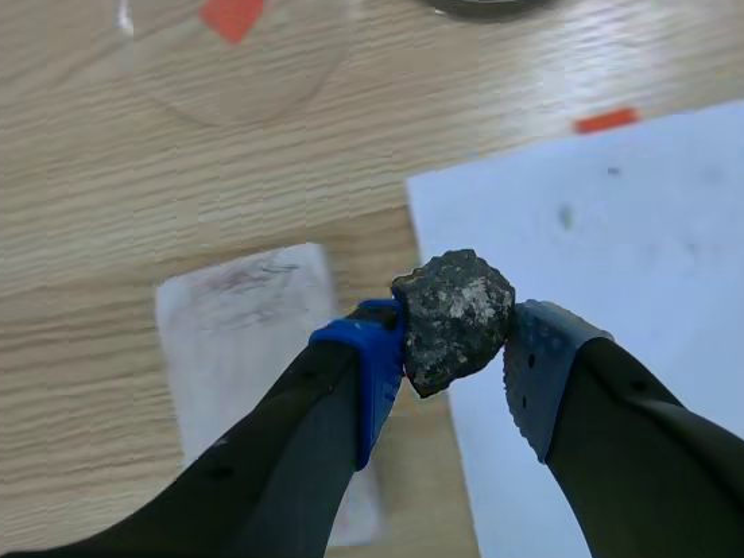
To pick up the mineral at column 456, row 316, how wide is it across?
1) 28 millimetres
2) 45 millimetres
=> 1)
So how far is the empty petri dish at column 237, row 54 from the mineral at column 456, row 316?
1) 141 millimetres
2) 33 millimetres
3) 68 millimetres
4) 292 millimetres
=> 1)
Is the empty petri dish at column 237, row 54 nearer the camera than the mineral at column 456, row 316, or is it the reverse?
1) the mineral
2) the empty petri dish
=> 1)
